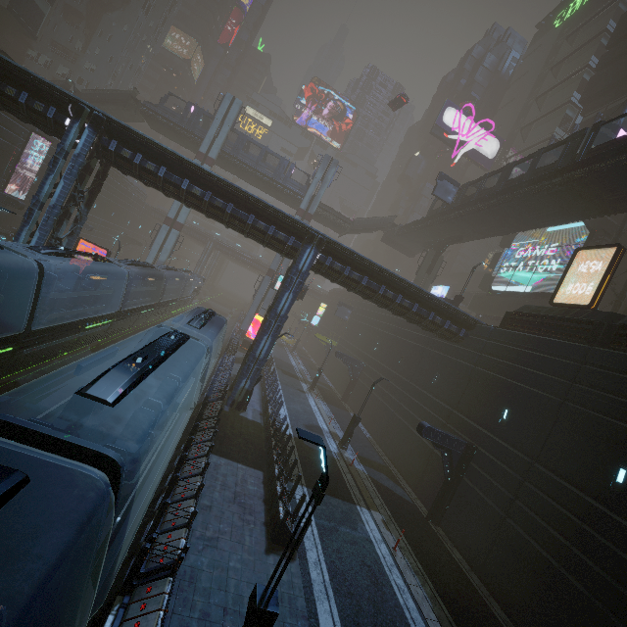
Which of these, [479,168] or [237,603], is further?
[479,168]

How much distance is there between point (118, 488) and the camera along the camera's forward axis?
4402mm

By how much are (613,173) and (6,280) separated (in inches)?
1226

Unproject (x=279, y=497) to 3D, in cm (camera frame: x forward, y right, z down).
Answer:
(1184, -128, 694)

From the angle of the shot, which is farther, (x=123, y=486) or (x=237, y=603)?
(x=237, y=603)

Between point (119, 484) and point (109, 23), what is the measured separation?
80317 mm

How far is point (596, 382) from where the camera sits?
13.6 metres

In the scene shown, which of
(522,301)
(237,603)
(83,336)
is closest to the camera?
(237,603)

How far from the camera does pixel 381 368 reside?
3130 cm

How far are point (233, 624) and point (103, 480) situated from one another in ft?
21.9

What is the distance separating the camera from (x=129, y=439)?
6.69 metres

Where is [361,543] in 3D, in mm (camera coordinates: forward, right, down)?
(12945, 2002, 9486)

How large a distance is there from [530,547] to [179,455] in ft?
49.5

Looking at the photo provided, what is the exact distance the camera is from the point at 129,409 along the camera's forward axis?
28.4 feet

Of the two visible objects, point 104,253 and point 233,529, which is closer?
point 233,529

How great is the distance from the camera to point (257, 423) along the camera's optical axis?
19.2 m

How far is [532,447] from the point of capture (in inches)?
592

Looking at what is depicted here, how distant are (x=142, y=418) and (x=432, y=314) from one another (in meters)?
18.7

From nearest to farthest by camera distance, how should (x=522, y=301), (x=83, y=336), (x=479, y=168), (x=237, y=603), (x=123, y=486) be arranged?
(x=123, y=486), (x=237, y=603), (x=83, y=336), (x=522, y=301), (x=479, y=168)

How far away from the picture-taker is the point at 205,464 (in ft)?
36.3

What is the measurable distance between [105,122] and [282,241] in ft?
39.6

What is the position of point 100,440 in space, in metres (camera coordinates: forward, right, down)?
(6.97, -4.74, 2.82)

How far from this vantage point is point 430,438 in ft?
55.3
